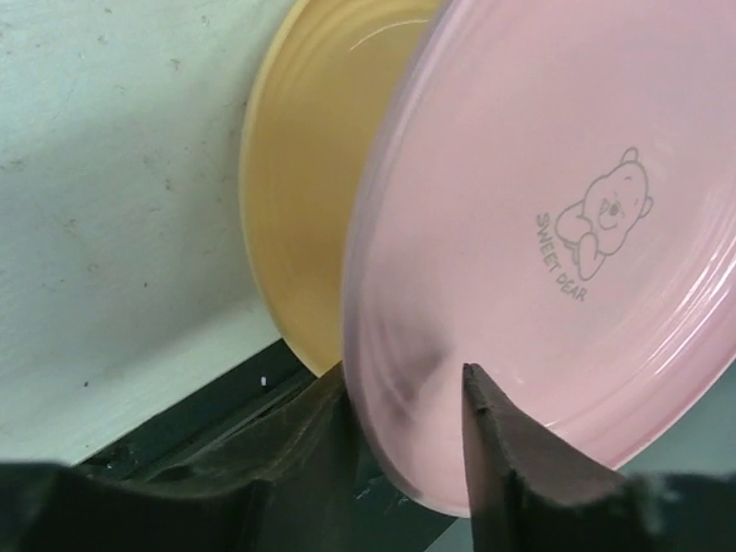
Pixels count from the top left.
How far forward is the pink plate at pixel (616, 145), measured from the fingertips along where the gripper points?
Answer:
55 millimeters.
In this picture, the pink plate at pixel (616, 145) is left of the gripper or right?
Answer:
Right.
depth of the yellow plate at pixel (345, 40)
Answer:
206 millimeters.
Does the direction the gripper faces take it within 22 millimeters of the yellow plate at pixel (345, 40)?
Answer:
No.
